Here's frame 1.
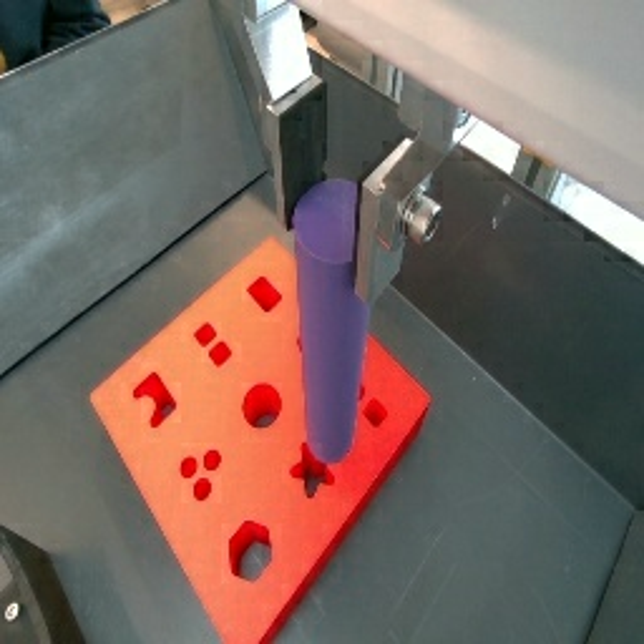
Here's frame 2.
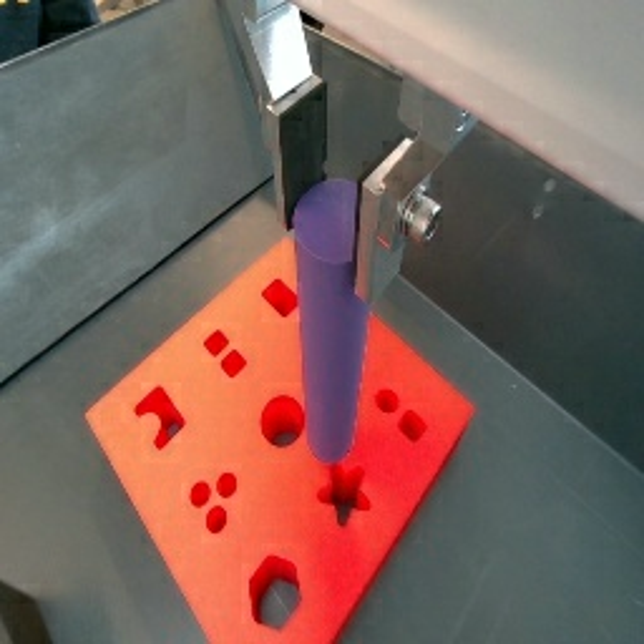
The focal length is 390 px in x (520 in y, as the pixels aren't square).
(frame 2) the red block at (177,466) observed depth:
30 centimeters
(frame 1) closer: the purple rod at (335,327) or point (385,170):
point (385,170)
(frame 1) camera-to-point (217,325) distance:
40 centimeters
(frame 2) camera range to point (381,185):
11 centimeters
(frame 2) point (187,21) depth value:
51 centimeters
